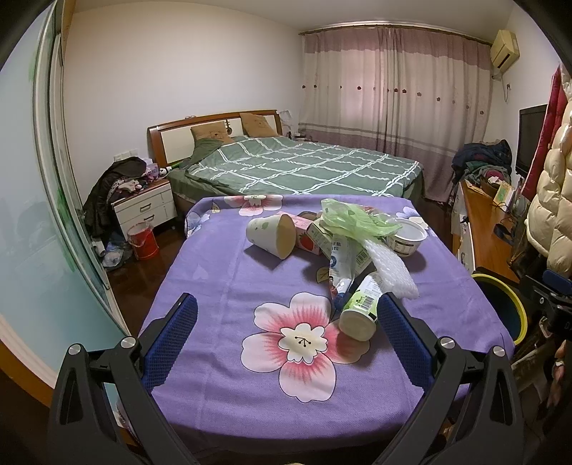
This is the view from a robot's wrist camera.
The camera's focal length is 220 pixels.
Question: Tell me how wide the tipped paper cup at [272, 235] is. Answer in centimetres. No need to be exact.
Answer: Approximately 9 cm.

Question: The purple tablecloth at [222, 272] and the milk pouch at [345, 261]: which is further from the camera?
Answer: The purple tablecloth is the farther one.

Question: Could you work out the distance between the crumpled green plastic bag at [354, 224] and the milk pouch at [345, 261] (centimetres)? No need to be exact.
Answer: It comes to 6 cm.

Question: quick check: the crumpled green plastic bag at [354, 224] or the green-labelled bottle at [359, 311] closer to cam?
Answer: The green-labelled bottle is closest.

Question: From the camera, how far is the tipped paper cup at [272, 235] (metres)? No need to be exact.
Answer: 0.39 m or so.

